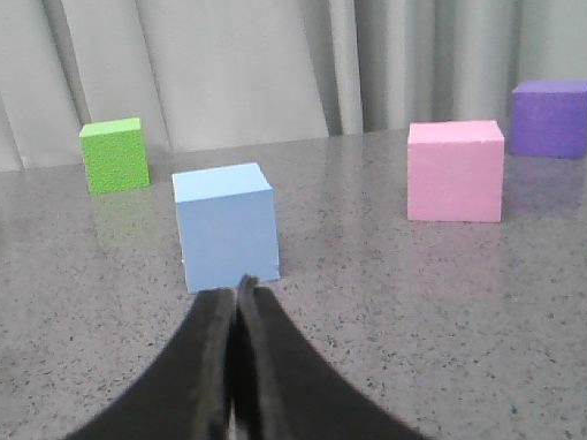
Measure the width of the smoother blue block at 226,214 from the image. [inches]
Answer:
It's about 2.3 in across.
If I'm looking through this camera, how far away is the green cube at 115,162 (inches)?
Answer:
I'd estimate 22.1 in.
Need the farther of the purple cube at 550,119 and the smoother blue block at 226,214 from the camera.
Answer:
The purple cube is the farther one.
